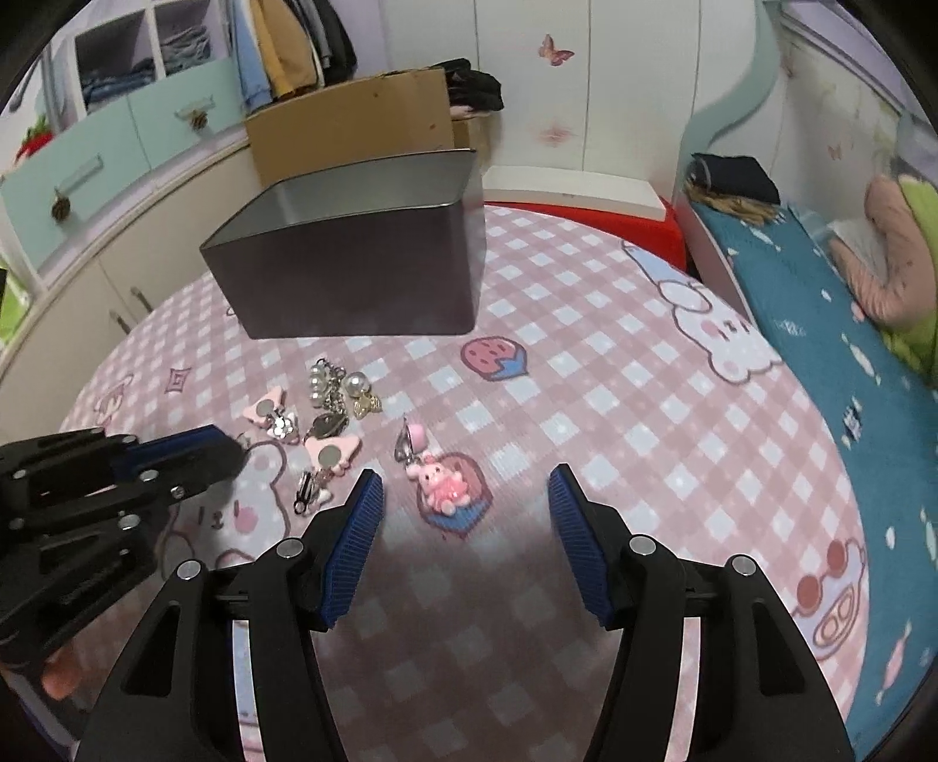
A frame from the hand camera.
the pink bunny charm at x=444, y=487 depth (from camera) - 125 millimeters
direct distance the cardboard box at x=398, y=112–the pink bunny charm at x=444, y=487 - 769 millimeters
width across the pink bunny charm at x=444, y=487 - 15 millimeters
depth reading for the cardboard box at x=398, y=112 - 579 millimeters
